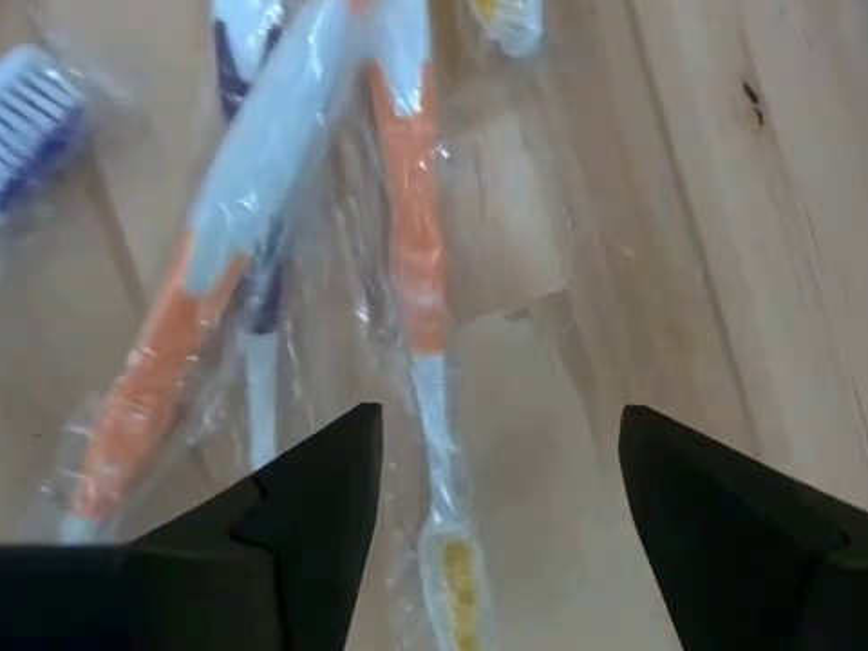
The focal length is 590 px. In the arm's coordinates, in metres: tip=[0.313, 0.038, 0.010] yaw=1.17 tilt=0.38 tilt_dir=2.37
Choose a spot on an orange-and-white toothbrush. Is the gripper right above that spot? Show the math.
Orange-and-white toothbrush: pixel (418, 310)
Where the gripper would land: (480, 411)
Offset right in the image: about -0.015 m
Offset up in the image: about 0.022 m
Image right, in the arm's axes = (cos(yaw), sin(yaw)) = (cos(1.17), sin(1.17)) = (0.390, 0.921)
Image up, in the arm's axes = (-sin(yaw), cos(yaw)) = (-0.921, 0.390)
Move = offset right * image right + offset up * image up = -0.015 * (0.390, 0.921) + 0.022 * (-0.921, 0.390) = (-0.026, -0.005) m
New position = tip + move = (0.313, 0.038) + (-0.026, -0.005) = (0.287, 0.033) m
Length of the move = sqrt((-0.026)^2 + (-0.005)^2) = 0.026 m
Lined up (within 0.02 m)? 0.026 >= 0.02, so no
